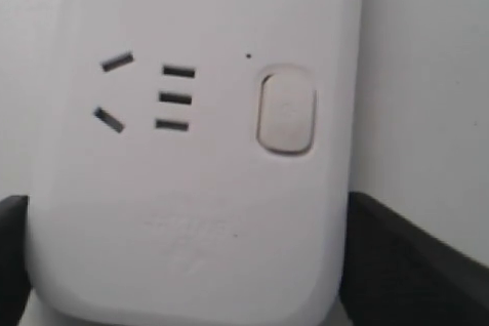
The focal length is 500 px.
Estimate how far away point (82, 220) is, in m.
0.107
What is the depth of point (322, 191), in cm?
11.1
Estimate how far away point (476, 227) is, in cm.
14.0
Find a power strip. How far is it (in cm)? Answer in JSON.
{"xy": [189, 196], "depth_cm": 10.8}
